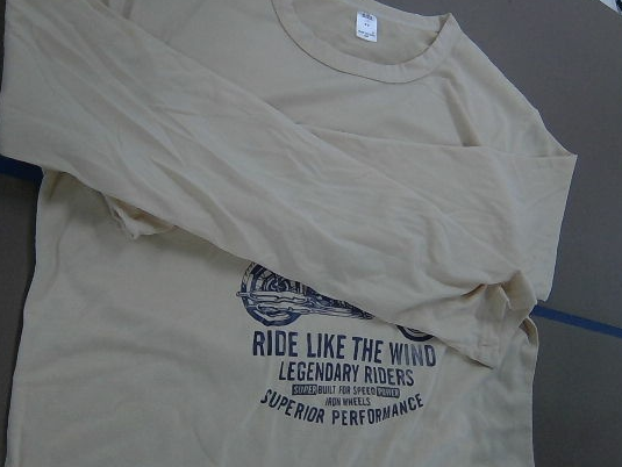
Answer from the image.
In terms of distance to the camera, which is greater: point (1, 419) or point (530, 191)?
point (530, 191)
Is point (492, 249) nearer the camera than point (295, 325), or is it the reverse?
point (295, 325)
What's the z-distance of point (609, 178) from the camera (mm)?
589 mm
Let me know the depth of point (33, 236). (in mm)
317 mm
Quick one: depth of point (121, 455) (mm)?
312 mm
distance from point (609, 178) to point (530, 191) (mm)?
139 mm
